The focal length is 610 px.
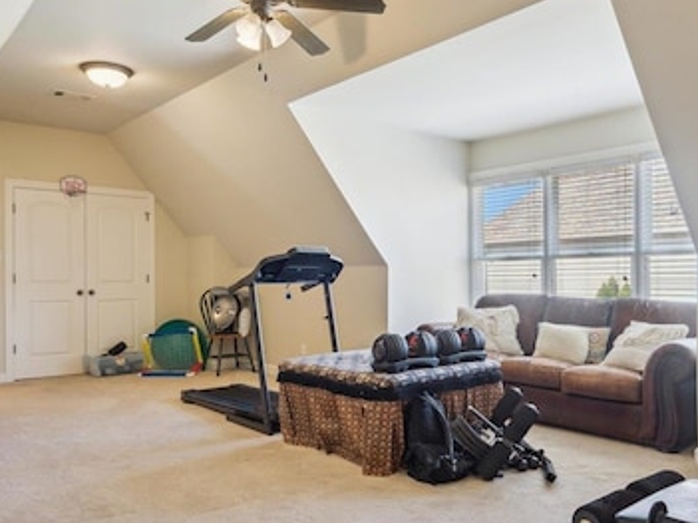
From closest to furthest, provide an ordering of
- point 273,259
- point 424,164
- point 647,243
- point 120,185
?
point 273,259 < point 647,243 < point 424,164 < point 120,185

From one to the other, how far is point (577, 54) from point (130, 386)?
512 centimetres

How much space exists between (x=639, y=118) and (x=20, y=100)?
569 centimetres

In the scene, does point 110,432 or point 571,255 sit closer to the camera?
point 110,432

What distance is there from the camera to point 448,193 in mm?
6303

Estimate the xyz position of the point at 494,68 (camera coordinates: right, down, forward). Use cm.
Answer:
(103, -136, 430)

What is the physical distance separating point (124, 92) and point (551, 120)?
398 cm

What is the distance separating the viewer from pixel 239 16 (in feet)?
11.3

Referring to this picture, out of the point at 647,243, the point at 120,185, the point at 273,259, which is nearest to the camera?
the point at 273,259

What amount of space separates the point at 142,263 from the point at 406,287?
364 centimetres

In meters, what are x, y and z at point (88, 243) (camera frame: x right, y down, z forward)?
(-3.06, -0.20, 7.34)

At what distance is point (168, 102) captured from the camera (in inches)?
242

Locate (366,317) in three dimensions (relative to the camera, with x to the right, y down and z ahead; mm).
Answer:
(184, 554, 5994)

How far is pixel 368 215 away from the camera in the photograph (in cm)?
564

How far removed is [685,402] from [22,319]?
6.47 m

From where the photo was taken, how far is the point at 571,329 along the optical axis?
4741 millimetres

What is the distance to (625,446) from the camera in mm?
3794

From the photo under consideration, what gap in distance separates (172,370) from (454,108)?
4316 millimetres

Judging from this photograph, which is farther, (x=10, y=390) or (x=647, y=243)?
(x=10, y=390)

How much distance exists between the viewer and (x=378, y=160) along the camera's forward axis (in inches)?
225

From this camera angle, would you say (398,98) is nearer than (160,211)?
Yes

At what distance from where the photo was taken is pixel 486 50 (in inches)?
156

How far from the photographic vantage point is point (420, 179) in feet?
19.9
